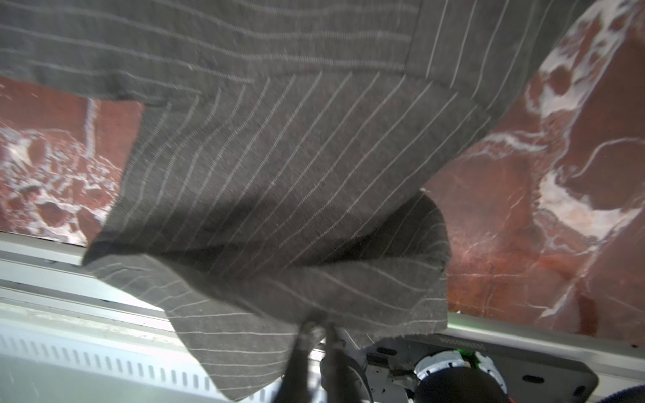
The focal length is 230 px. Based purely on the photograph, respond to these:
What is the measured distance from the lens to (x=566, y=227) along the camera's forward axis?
0.481ft

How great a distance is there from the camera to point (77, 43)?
11.4 centimetres

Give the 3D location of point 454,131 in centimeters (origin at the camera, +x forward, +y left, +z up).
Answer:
(11.6, -7.2, 3.4)

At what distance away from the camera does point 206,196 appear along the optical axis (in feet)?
0.482

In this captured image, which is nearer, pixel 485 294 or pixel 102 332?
pixel 485 294

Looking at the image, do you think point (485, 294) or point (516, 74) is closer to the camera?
point (516, 74)

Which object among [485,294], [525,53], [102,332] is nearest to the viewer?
[525,53]

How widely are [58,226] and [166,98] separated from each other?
5.85 inches

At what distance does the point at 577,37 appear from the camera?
0.387 ft

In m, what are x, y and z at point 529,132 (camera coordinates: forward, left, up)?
(0.133, -0.126, 0.039)

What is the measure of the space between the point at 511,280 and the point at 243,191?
195mm

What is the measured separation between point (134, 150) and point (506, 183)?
0.242m

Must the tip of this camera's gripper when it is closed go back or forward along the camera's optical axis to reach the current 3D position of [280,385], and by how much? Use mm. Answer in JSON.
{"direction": "back", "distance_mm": 31}

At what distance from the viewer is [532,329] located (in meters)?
0.170

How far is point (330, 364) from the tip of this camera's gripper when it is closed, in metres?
0.026

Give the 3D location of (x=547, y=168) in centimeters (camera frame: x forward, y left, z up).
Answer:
(13.7, -14.2, 2.0)

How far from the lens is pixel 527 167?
13.8cm

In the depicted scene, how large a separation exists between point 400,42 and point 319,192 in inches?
3.17

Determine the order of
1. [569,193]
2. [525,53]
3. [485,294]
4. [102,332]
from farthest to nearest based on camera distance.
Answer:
[102,332], [485,294], [569,193], [525,53]

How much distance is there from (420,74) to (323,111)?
50 mm

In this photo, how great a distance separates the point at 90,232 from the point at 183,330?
0.115 metres

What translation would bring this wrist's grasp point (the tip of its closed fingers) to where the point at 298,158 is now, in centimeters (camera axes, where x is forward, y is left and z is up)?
(3.6, 0.8, 7.4)

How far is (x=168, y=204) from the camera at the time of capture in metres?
0.154

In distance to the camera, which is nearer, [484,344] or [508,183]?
[508,183]

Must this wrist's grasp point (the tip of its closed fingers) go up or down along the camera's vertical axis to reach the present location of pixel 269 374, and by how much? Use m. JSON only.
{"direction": "down", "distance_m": 0.050}

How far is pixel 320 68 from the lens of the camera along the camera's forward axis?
0.116 m

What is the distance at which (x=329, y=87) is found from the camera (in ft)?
0.386
